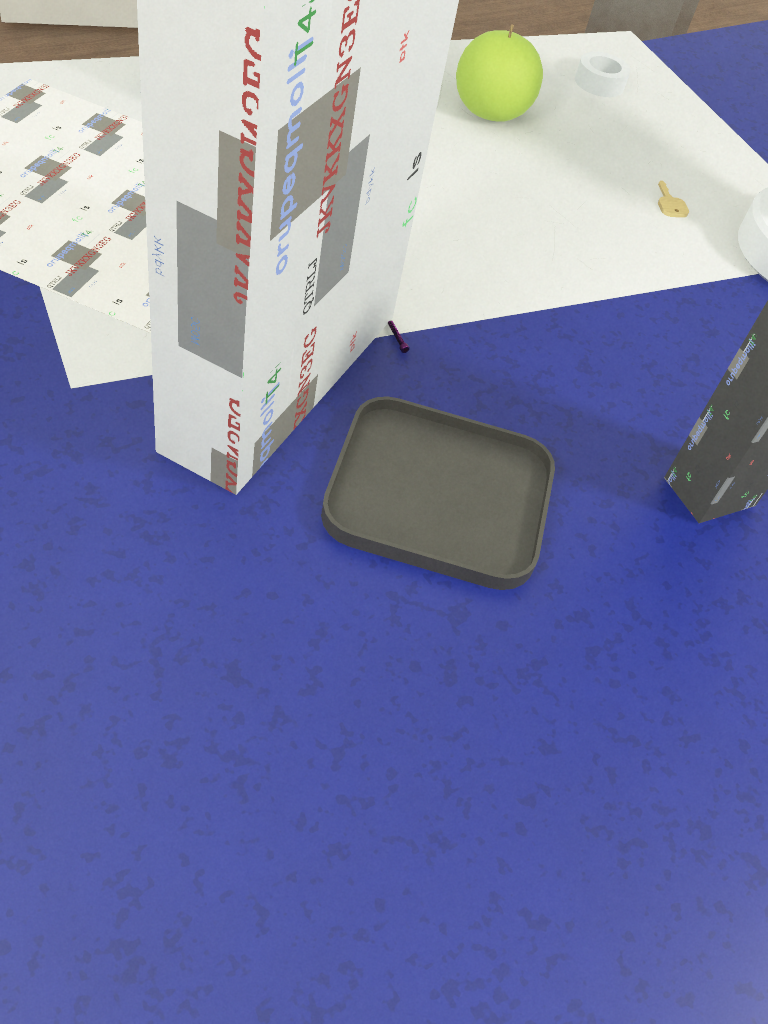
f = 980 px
How far from the camera would you say the spot at (108, 121) is (centimeters)? Reply in plain English.
Answer:
That's 78 cm.
which is deeper the tray at pixel (440, 493) or the key at pixel (671, 203)
Reply in plain English.
Answer:
Looks like the key.
Check which of the spot at (425, 550) and the spot at (356, 103) is farther from the camera. Reply in plain English.
Answer:
Farther: the spot at (425, 550)
Please tell me the depth of the spot at (426, 226) as seen from the camera. (in centimeters) Reply in plain English.
Answer:
Maybe 76 cm.
From the viewpoint of this shot, is the spot at (332, 191) under 110 cm away? Write 1 for yes and 0 for no.
Answer:
1
distance from camera to the spot at (381, 469) (centimeters)? Reply in plain English.
Answer:
The depth is 59 cm.
Tell me how far into the scene the spot at (242, 436) sits, measured from the camera. (in centimeters) Reply in plain English.
Answer:
Roughly 53 cm from the viewpoint.
